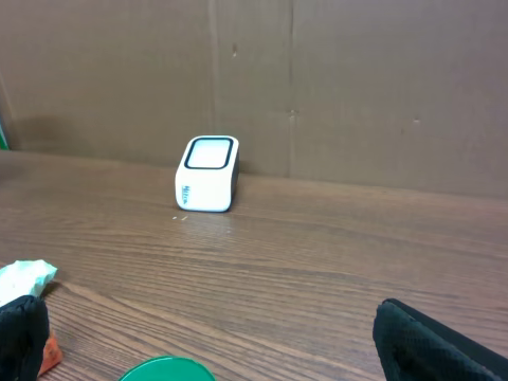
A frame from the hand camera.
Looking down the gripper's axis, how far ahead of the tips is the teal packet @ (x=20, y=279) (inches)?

8.8 in.

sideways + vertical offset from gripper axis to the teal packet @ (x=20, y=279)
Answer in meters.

Shift 0.210 m left and 0.173 m down.

